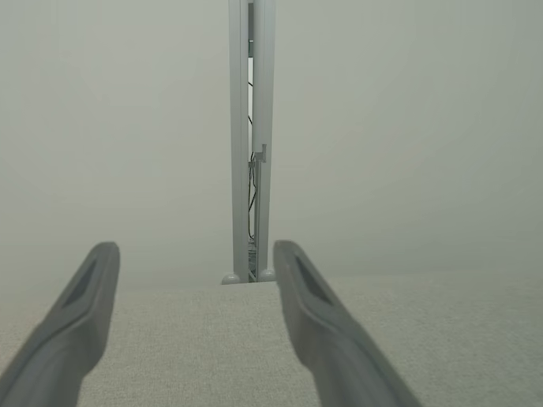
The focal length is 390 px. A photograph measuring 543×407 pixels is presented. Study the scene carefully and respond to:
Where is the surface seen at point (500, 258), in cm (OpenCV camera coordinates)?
(47.4, 11.7, 88.7)

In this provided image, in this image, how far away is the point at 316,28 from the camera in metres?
0.710

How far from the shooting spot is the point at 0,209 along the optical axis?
649 mm

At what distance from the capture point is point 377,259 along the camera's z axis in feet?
2.766

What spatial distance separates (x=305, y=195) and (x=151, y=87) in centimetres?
34.9

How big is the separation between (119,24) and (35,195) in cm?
34.1

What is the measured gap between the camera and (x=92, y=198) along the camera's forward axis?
684 mm

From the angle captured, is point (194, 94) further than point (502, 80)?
No

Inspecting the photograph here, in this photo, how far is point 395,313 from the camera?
42.6cm

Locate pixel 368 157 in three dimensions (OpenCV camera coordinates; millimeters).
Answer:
(180, -87, 785)

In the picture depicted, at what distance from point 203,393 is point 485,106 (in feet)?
2.468

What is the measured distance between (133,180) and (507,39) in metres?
0.722

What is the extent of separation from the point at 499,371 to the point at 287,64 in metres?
0.561

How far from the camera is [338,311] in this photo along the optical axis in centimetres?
8.2

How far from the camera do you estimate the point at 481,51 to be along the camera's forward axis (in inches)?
30.42

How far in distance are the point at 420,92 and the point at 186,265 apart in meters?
0.545

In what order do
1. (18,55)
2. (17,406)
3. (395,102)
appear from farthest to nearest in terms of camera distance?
(395,102), (18,55), (17,406)

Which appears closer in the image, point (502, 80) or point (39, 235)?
point (39, 235)

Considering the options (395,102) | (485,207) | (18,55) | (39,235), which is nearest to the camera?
(18,55)

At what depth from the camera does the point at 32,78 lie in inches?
24.20

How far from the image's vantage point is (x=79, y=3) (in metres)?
0.610

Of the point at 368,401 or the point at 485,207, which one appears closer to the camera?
the point at 368,401

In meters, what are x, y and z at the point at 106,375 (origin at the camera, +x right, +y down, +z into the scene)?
(-0.141, 0.149, 0.308)
